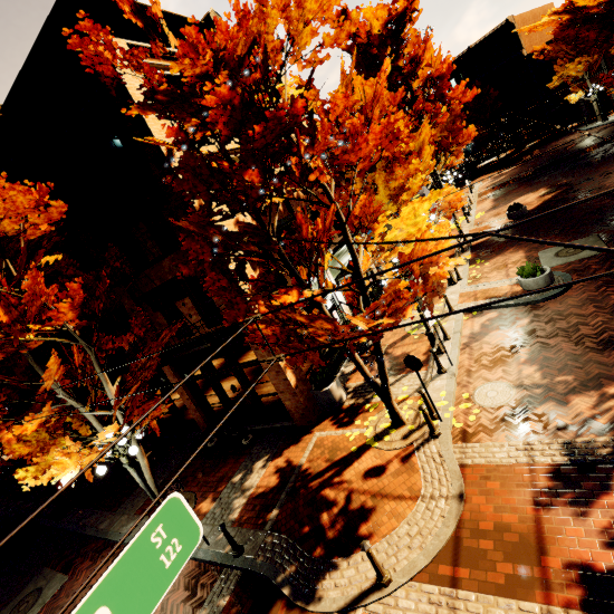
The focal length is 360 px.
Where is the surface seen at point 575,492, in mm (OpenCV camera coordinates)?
(4622, 3186, 6616)

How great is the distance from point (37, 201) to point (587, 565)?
13060 millimetres

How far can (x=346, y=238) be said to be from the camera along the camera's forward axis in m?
8.53

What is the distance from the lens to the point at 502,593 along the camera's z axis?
582cm

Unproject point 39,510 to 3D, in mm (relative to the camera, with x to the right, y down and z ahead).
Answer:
(-1606, 1215, 2132)

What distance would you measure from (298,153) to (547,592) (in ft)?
26.0

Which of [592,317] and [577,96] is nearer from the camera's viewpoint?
[592,317]

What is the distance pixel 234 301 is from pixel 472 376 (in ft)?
24.0

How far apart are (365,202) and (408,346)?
6297 millimetres

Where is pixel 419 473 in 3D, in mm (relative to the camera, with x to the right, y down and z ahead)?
(2521, 3752, 8466)

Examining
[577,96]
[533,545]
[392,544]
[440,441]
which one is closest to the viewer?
[533,545]

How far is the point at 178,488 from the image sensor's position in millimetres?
9072

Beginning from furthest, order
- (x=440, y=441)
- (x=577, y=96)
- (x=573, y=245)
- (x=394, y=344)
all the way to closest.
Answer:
(x=577, y=96) → (x=394, y=344) → (x=440, y=441) → (x=573, y=245)

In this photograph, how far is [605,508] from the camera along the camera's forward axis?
619 cm

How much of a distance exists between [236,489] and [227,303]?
6.52 metres

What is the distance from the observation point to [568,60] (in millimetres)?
34758

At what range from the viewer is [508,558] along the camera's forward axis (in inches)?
244

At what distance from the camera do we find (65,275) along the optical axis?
1080 cm

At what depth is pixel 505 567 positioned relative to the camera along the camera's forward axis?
240 inches

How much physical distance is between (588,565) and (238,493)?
811cm

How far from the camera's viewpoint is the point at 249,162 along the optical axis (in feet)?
24.8

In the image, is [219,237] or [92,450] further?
[92,450]
